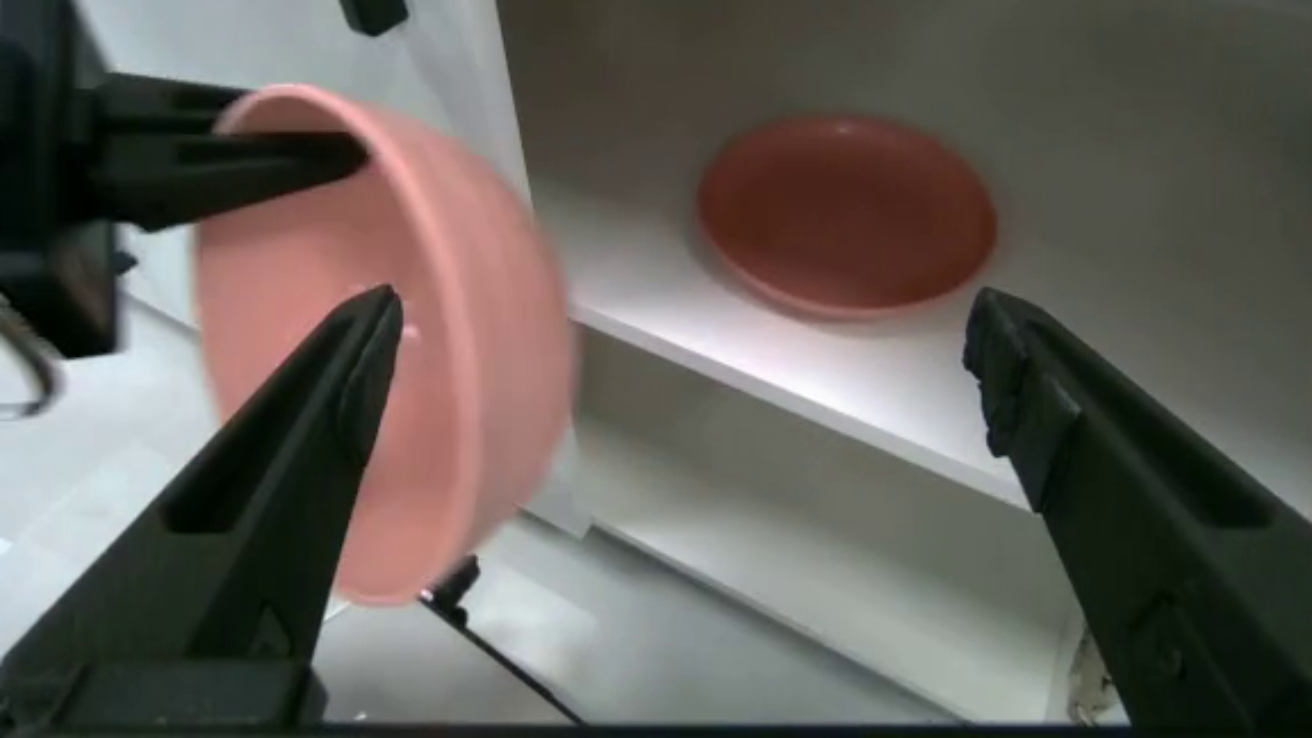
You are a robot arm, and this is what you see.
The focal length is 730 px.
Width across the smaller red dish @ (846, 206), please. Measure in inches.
Width-wise, the smaller red dish @ (846, 206) comes in at 6.4 inches.
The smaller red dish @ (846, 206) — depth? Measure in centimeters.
Looking through the camera, the smaller red dish @ (846, 206) is about 42.1 centimeters away.
